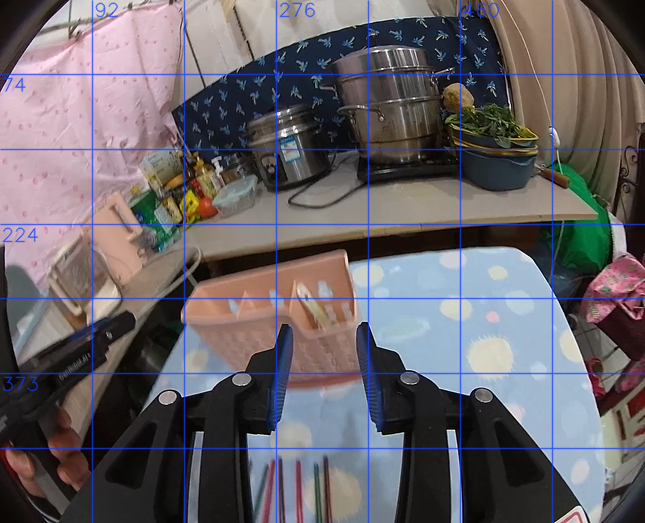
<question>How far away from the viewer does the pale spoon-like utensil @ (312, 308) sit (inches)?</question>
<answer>10.7 inches</answer>
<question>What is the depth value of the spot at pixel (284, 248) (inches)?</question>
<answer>21.5 inches</answer>
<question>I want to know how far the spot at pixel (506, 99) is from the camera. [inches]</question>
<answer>21.1 inches</answer>
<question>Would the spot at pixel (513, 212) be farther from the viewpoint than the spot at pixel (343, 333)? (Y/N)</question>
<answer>Y</answer>
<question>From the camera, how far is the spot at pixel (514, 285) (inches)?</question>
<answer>12.0 inches</answer>
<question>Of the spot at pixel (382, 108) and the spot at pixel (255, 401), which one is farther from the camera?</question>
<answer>The spot at pixel (382, 108)</answer>
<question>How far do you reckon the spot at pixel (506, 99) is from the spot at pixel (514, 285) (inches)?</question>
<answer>29.4 inches</answer>
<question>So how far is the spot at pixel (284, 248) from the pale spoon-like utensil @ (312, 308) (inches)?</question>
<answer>11.7 inches</answer>
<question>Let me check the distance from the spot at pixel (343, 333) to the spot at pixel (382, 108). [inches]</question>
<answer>20.7 inches</answer>
